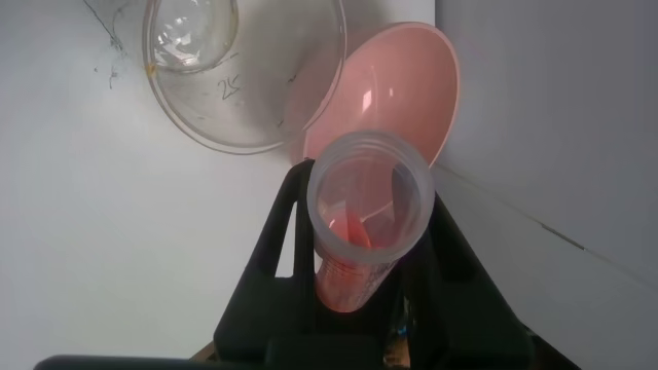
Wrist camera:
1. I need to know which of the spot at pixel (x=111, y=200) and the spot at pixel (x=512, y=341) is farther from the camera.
The farther one is the spot at pixel (x=111, y=200).
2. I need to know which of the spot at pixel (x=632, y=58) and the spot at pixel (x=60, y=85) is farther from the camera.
The farther one is the spot at pixel (x=632, y=58).
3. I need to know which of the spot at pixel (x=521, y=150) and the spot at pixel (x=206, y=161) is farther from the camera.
The farther one is the spot at pixel (x=521, y=150).
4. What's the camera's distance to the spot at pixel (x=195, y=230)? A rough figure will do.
Depth: 275 mm.
